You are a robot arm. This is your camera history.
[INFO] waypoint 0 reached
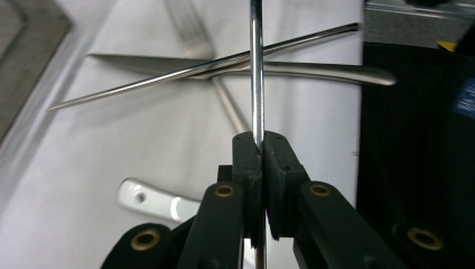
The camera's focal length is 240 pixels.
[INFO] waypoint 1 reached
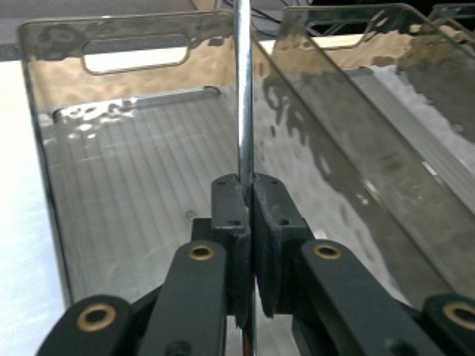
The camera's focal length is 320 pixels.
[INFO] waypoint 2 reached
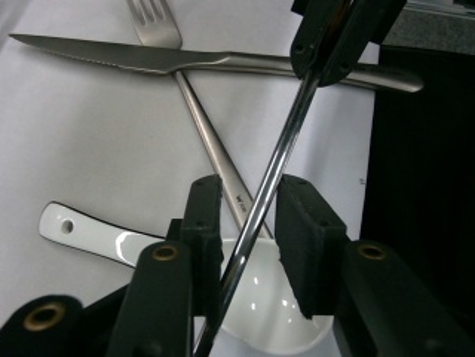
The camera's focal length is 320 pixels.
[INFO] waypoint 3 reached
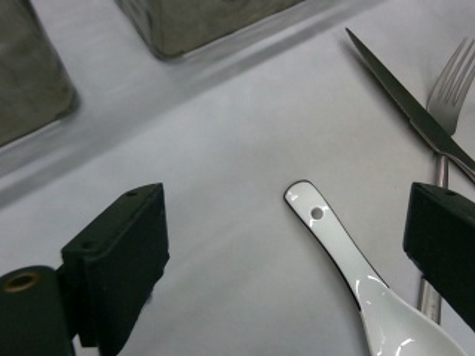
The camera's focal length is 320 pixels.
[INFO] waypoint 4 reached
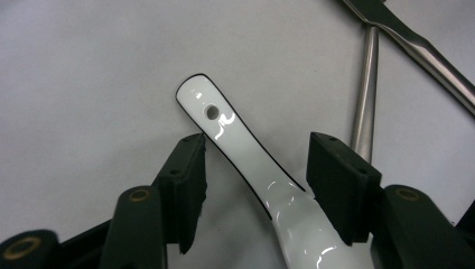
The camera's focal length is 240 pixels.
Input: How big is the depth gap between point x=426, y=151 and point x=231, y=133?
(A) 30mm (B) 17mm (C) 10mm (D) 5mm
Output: A
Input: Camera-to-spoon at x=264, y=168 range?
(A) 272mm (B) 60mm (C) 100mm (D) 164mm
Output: C
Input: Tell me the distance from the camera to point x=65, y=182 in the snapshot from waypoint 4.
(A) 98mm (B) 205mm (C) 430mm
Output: A
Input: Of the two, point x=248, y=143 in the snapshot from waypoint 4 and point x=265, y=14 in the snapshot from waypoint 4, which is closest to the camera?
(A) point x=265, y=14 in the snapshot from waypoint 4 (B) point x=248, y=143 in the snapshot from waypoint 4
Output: B
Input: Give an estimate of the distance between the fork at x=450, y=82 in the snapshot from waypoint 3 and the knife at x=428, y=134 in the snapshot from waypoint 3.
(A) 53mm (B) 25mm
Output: A
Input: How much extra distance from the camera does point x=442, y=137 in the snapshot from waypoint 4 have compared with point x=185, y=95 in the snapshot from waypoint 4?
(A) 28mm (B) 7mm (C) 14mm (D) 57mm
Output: A
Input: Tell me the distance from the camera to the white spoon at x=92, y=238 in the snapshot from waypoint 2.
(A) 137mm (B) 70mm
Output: A
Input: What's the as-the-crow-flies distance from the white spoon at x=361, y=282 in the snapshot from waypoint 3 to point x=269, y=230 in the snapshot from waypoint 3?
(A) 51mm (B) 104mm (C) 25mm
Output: A
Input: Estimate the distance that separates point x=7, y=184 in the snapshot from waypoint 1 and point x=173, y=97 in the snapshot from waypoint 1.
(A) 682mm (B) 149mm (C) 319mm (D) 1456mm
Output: B
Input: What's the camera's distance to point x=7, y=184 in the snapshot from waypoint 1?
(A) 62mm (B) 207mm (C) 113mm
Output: B
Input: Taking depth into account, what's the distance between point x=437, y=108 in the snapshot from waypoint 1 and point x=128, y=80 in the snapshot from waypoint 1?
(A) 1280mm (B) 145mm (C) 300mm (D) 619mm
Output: C
